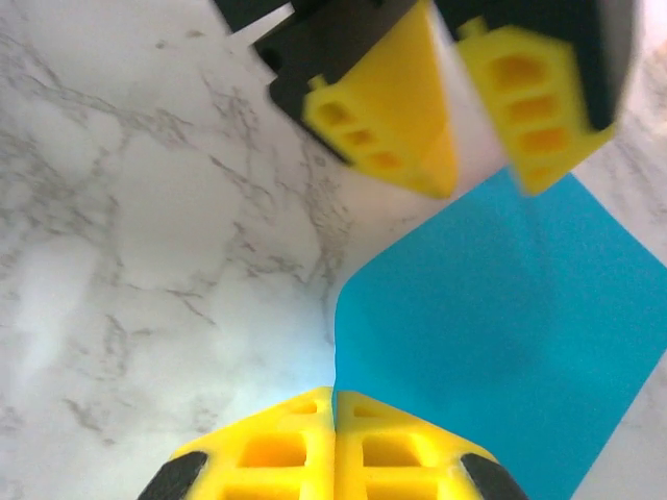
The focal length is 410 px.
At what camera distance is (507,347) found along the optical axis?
0.146m

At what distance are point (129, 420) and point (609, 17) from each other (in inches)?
5.40

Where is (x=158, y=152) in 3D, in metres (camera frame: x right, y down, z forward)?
(-0.062, -0.036, 0.146)

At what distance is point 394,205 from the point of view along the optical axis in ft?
0.537

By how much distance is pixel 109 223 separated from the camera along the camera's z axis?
131mm

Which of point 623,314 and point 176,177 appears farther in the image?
point 623,314

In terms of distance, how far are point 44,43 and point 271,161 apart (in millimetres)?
95

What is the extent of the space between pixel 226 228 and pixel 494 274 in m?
0.102

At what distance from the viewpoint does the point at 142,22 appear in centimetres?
16.9

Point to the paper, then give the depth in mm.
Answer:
(500, 314), 151 mm

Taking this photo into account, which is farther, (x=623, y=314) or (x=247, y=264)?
(x=623, y=314)

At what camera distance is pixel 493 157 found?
190 millimetres

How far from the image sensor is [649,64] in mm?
269

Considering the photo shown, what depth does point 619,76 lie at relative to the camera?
0.253 ft

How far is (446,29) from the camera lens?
0.250 ft

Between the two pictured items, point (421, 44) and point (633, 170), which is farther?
point (633, 170)

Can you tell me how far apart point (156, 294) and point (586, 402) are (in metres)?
0.153

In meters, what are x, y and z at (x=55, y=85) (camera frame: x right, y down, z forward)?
(-0.100, -0.060, 0.146)
